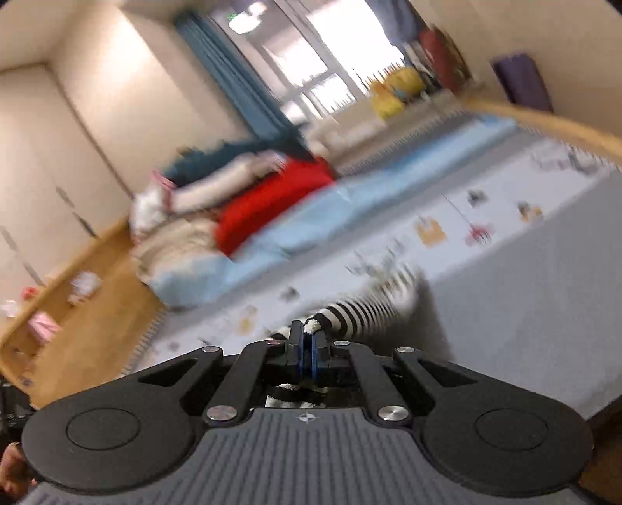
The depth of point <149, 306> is 1.45 metres.
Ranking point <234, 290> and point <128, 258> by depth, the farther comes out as point <128, 258>.
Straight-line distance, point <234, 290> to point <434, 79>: 1.50 metres.
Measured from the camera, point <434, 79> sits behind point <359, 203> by 0.25 metres.
